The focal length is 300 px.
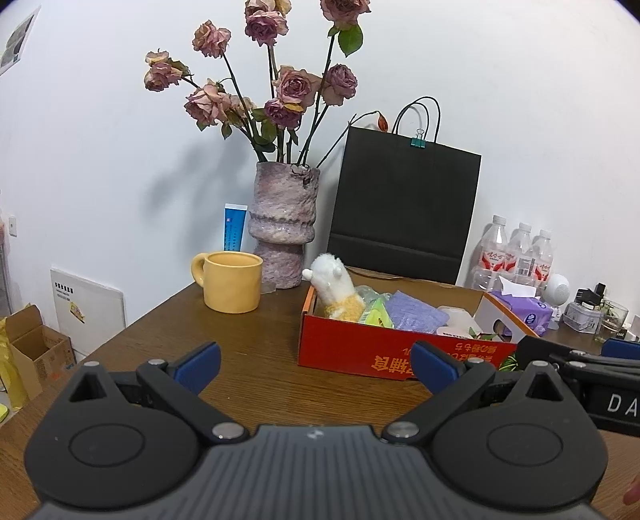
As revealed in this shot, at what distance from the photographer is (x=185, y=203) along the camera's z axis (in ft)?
2.246

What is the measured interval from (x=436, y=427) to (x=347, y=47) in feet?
1.476

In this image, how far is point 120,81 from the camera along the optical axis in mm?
610

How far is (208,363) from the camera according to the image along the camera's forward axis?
114mm

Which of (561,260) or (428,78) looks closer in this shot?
(428,78)

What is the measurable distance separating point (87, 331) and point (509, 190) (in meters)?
1.377

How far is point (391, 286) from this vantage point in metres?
0.537

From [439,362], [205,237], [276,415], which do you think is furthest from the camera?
[205,237]

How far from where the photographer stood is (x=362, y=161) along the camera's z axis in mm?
505

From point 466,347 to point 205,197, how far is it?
63.3cm

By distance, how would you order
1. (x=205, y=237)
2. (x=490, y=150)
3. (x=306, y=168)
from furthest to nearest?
1. (x=205, y=237)
2. (x=490, y=150)
3. (x=306, y=168)

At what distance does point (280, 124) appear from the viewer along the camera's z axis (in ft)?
1.440

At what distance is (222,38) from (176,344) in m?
0.489

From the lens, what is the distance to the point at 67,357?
2.724 ft

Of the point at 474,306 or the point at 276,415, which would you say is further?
the point at 474,306

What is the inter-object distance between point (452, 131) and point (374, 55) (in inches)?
9.75

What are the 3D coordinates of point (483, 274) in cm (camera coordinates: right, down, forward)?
(36.8, 1.0, 59.1)

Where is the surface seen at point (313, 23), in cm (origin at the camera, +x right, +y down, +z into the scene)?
(-0.8, -58.5, 53.2)

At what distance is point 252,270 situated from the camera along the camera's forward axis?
1.470 ft

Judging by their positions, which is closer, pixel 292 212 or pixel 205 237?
pixel 292 212

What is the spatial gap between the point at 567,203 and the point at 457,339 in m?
0.606

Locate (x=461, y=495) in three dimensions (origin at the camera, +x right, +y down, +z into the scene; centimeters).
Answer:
(2.7, 4.2, 3.9)

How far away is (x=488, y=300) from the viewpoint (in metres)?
0.499
